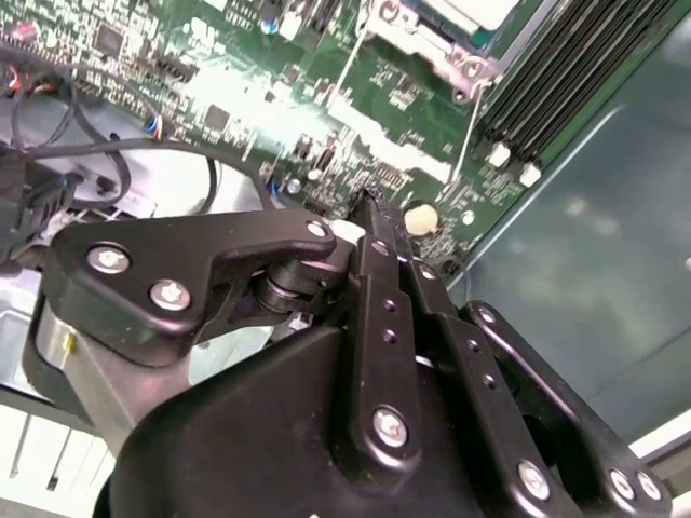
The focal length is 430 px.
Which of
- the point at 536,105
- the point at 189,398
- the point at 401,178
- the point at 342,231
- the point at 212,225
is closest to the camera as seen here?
the point at 189,398

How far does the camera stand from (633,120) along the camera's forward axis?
0.192 metres

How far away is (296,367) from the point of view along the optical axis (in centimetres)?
7.7

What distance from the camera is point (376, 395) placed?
69 millimetres

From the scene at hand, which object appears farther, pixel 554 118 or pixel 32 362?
pixel 554 118

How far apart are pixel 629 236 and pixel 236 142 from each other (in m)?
0.204

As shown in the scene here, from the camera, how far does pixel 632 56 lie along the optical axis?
0.652ft

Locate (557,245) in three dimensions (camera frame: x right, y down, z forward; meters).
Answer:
(0.105, -0.005, 0.208)

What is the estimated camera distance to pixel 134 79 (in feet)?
0.697

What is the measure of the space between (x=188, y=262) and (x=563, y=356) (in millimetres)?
263

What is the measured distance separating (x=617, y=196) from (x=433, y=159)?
0.290 feet

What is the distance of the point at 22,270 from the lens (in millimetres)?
194

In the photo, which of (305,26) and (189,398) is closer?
(189,398)

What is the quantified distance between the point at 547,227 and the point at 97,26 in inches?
9.35

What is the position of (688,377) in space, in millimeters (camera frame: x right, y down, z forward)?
(229, 81, 282)

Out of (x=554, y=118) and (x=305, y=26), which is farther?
(x=554, y=118)

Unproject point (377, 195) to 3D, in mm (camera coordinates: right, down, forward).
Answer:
(13, -24, 171)

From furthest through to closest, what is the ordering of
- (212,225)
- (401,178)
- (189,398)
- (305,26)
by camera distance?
(401,178)
(305,26)
(212,225)
(189,398)

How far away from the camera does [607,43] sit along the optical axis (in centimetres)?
19.5

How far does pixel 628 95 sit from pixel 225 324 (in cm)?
21.2

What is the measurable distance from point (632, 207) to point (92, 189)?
0.954 feet

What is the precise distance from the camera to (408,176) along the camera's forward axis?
0.236 meters

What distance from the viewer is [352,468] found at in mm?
62
